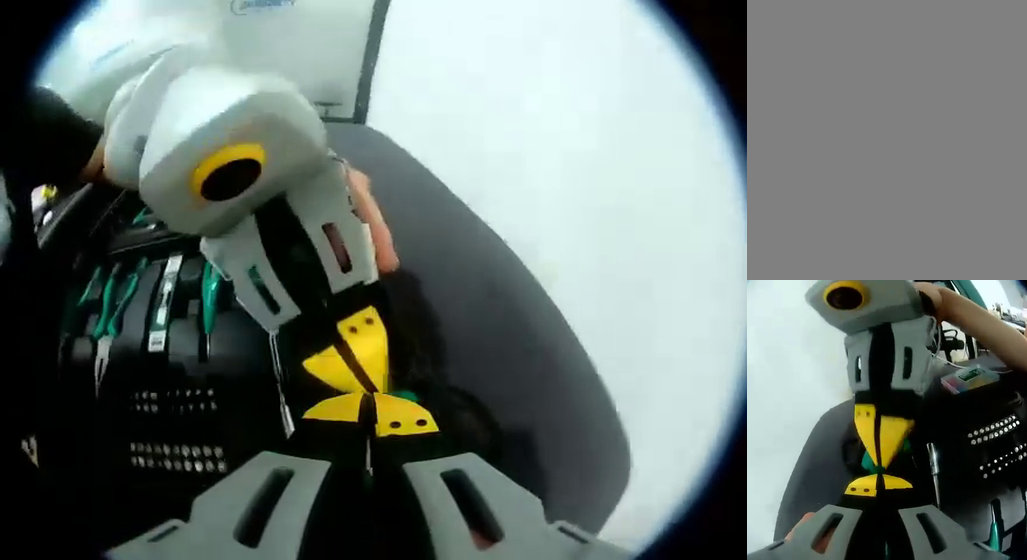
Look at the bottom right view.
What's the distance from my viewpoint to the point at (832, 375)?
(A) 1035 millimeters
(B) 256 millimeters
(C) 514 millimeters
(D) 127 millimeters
C
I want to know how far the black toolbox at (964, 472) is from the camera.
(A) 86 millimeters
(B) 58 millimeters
A
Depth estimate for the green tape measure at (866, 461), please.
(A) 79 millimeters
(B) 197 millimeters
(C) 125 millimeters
C
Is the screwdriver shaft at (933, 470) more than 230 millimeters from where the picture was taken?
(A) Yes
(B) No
B
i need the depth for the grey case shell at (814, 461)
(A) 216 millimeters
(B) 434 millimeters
A
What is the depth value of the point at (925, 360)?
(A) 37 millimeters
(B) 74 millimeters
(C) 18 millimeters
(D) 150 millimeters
B
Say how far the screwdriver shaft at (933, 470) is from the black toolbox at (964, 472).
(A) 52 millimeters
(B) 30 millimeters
B
